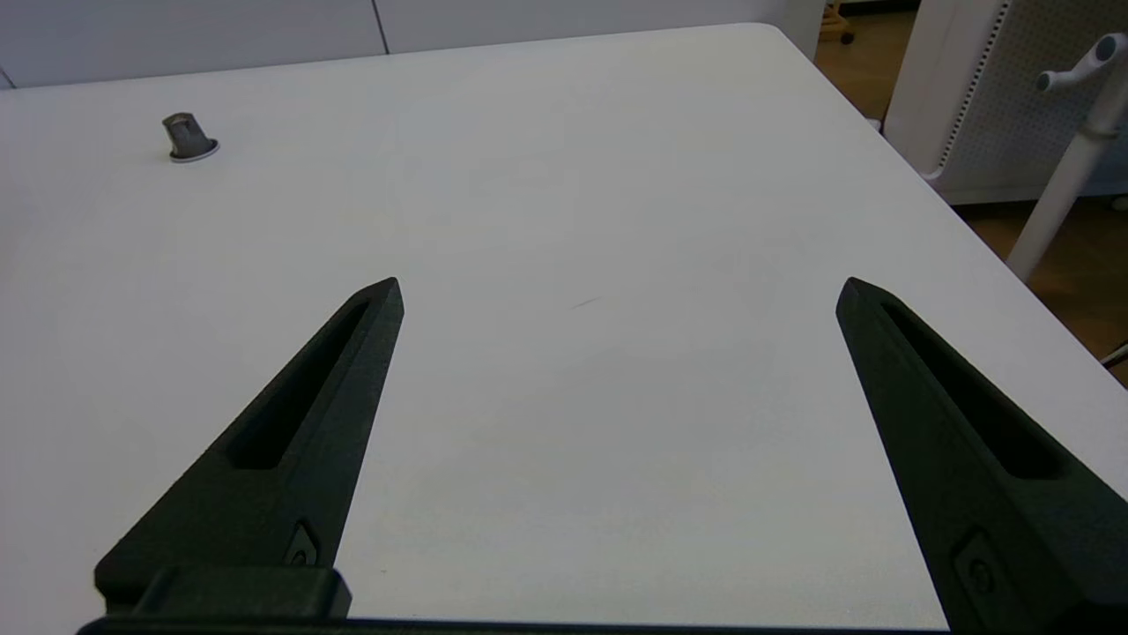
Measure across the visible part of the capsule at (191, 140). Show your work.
Physical span ≈ 3.7 cm
Edges: (185, 112), (196, 159)
Apparent span = √((196 - 185)² + (159 - 112)²) = 48 px
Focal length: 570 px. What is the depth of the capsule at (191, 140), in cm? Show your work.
Distance = focal length × physical span / apparent span = 570 × 3.7 / 48 = 43.9 cm
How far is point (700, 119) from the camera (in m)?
0.457
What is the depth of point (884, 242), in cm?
35.4
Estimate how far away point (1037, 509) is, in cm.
7.7
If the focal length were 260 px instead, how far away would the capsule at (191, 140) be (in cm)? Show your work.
Distance = focal length × physical span / apparent span = 260 × 3.7 / 48 = 20.0 cm
